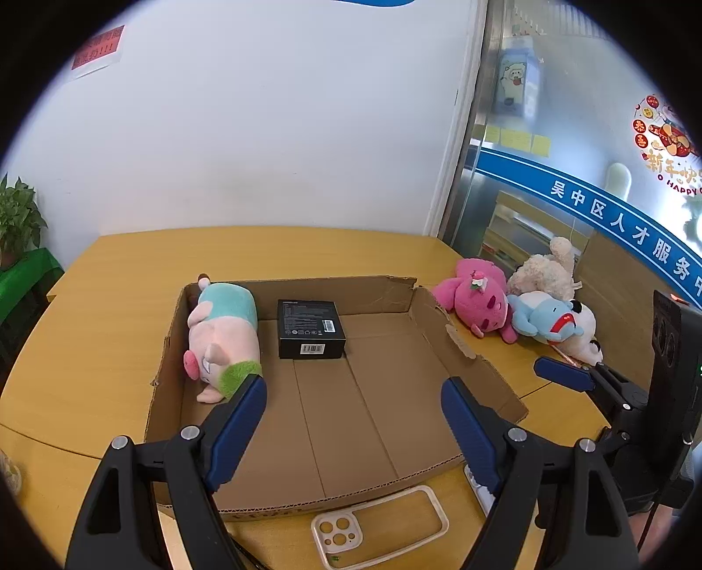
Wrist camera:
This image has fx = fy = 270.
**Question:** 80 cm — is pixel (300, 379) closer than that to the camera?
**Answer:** yes

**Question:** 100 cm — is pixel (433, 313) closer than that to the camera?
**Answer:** yes

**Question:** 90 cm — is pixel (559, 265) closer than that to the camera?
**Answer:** yes

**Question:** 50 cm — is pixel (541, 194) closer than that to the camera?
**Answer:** no

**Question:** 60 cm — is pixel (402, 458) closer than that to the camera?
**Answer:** yes

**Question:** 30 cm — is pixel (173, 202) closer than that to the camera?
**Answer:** no

